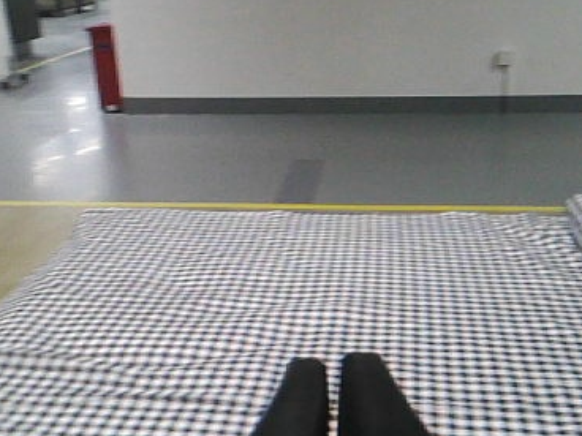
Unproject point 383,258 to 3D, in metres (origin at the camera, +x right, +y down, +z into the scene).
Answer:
(0.164, 0.072, 1.380)

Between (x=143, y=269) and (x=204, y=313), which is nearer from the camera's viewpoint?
(x=204, y=313)

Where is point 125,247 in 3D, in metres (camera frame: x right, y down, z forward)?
(-0.312, 0.056, 1.501)

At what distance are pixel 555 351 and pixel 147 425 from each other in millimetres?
538

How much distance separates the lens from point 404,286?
1264mm

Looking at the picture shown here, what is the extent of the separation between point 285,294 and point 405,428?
1.17 meters

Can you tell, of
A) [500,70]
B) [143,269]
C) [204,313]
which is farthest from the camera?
[500,70]

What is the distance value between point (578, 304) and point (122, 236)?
0.86 meters

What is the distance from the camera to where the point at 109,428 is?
93.4cm

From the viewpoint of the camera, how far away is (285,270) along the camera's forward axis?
4.423 ft

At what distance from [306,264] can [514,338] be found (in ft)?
1.38

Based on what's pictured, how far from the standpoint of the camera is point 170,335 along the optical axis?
3.750ft

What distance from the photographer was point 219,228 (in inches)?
61.91

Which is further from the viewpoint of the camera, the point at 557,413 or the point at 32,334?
the point at 32,334

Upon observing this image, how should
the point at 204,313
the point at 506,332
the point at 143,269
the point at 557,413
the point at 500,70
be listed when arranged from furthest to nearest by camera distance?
the point at 500,70
the point at 143,269
the point at 204,313
the point at 506,332
the point at 557,413

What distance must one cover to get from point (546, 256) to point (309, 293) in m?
0.43

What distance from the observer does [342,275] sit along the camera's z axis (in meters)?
1.32

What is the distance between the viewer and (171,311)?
1220mm

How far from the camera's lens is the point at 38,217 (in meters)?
3.17

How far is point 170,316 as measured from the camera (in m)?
1.21

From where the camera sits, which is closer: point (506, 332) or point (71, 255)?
point (506, 332)

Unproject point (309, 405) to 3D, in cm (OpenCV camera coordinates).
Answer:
(0.2, 2.4, 9.9)

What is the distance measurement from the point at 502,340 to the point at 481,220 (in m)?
0.48
